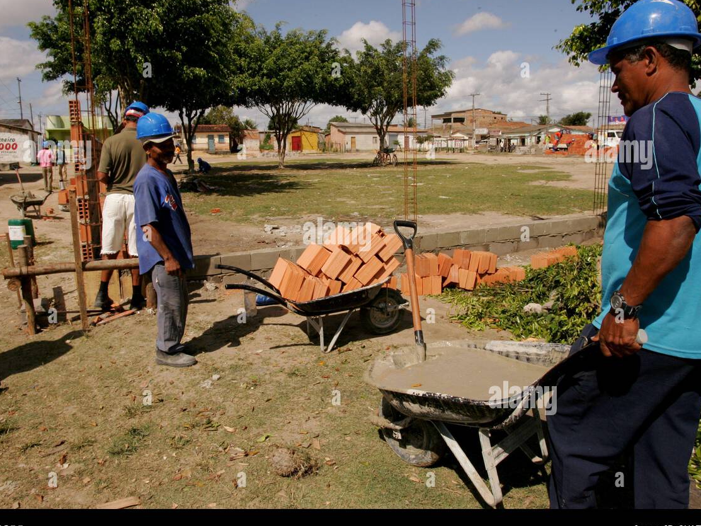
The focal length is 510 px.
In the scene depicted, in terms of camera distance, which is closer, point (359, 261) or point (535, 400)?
point (535, 400)

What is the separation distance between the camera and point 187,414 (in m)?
3.72

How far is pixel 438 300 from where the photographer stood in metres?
6.38

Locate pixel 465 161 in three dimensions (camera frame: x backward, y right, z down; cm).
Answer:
(-3640, 807, -716)

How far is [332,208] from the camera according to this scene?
12604 millimetres

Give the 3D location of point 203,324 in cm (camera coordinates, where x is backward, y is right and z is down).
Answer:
(-557, -162, 67)

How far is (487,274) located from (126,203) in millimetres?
4572

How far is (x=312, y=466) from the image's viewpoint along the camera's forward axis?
10.3 feet

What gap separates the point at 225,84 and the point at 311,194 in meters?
5.33

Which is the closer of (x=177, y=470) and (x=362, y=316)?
(x=177, y=470)

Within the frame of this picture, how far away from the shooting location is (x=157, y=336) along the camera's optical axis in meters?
4.51

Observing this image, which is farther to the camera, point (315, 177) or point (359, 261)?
point (315, 177)

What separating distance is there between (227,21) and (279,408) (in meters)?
16.6

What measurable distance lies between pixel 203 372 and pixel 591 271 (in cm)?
412

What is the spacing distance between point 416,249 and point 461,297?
4.74 feet

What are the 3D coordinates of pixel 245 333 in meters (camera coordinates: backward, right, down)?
(-5.30, -1.09, 0.73)

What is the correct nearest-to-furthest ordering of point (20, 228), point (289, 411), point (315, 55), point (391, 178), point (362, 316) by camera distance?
point (289, 411)
point (362, 316)
point (20, 228)
point (391, 178)
point (315, 55)

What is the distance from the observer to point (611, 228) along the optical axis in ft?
6.76

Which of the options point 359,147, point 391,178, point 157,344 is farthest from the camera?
point 359,147

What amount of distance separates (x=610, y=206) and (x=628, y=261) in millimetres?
268

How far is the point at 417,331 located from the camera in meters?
3.46

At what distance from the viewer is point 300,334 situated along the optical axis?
530 cm

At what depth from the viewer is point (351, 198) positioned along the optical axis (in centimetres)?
1471
